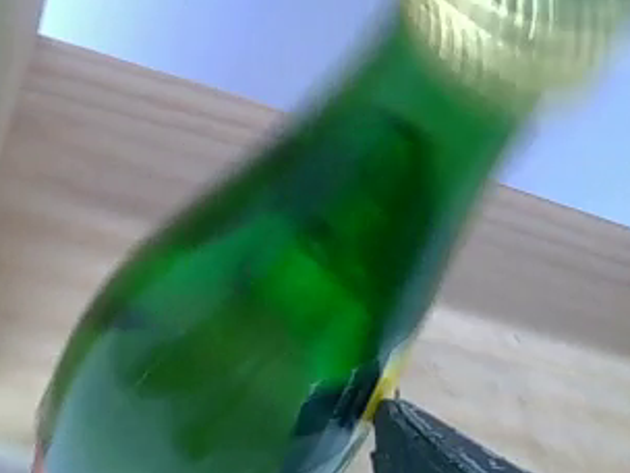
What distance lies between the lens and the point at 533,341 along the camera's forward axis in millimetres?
363

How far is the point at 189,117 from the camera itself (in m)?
0.359

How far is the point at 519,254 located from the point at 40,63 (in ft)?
0.772

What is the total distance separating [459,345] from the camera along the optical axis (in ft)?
1.114

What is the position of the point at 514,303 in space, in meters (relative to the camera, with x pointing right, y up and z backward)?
(0.087, -0.031, -0.375)

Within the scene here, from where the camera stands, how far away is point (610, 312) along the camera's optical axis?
0.404 meters

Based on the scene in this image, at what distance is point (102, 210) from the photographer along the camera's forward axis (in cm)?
29.8

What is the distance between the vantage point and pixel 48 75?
33.4 centimetres

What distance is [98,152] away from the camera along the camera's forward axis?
0.319m

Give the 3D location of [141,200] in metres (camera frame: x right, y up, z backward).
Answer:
(-0.067, 0.014, -0.312)

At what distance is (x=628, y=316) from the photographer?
1.344ft

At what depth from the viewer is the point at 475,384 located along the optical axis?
328 mm

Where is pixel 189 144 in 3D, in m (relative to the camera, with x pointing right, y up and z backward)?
(-0.054, 0.039, -0.347)

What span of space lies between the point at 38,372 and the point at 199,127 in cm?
15.2
